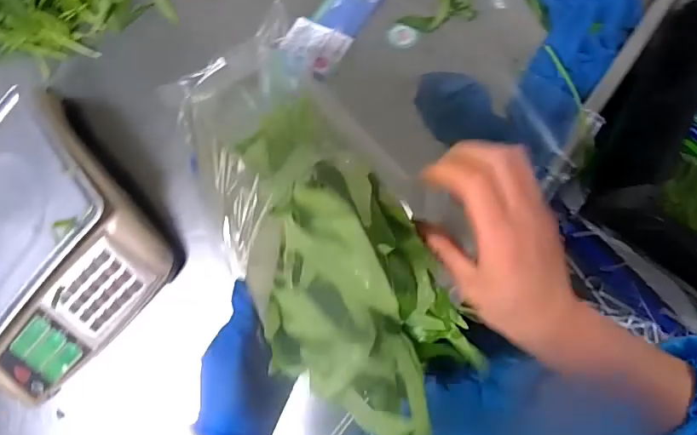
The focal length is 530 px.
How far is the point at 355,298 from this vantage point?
0.30m

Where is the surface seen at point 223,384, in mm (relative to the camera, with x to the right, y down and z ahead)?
(-93, 121, 365)

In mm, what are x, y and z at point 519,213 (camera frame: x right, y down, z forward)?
(104, -5, 311)

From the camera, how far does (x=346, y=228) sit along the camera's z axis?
0.31 m

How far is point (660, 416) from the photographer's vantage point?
11.95 inches

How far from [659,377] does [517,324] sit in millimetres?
117

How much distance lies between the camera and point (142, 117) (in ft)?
2.25

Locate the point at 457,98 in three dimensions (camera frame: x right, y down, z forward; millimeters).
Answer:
(133, -151, 633)

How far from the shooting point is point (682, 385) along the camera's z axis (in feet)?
1.01

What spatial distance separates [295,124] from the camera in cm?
49.5

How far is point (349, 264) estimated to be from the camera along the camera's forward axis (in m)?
0.31

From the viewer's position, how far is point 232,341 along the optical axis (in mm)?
377

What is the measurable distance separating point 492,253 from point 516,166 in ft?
0.19

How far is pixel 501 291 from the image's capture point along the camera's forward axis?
32.3cm
